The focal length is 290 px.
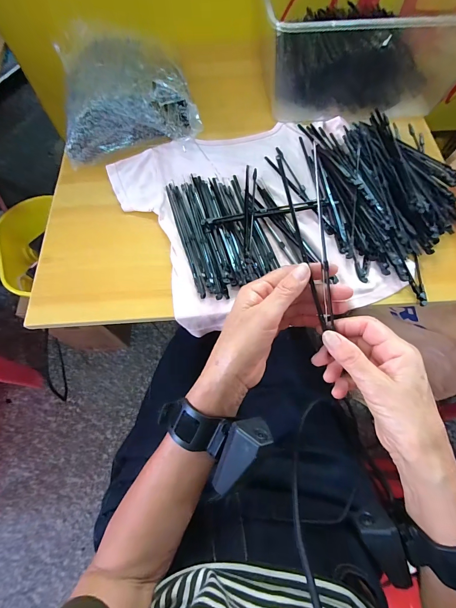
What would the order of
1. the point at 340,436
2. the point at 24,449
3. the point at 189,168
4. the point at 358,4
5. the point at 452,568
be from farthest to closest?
1. the point at 24,449
2. the point at 358,4
3. the point at 189,168
4. the point at 340,436
5. the point at 452,568

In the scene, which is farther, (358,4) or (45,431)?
(45,431)

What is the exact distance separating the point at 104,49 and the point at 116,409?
31.42 inches

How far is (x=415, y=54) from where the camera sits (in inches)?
17.71

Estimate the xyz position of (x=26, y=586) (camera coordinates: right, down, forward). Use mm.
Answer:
(-449, 630, 652)

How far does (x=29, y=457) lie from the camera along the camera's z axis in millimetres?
752

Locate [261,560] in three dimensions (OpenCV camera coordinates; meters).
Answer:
(0.032, 0.241, 0.275)

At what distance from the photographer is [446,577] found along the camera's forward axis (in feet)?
0.749

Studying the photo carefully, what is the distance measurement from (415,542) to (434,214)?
1.164 ft

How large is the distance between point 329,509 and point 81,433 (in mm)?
681

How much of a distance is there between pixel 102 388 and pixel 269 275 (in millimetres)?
725

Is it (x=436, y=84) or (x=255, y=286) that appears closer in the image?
(x=255, y=286)

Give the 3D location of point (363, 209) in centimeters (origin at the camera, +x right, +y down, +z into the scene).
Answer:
(17.8, -12.3, 38.3)

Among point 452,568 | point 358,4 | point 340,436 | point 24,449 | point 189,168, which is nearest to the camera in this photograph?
point 452,568

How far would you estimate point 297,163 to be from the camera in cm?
44.5

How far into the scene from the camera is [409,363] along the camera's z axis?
0.787 ft

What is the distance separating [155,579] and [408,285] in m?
0.409

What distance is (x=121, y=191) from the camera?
0.428 meters

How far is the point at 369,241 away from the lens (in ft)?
1.223

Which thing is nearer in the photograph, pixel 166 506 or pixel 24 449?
pixel 166 506

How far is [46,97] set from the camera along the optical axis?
2.160 ft

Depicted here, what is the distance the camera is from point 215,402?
0.250 m

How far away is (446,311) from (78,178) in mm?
579
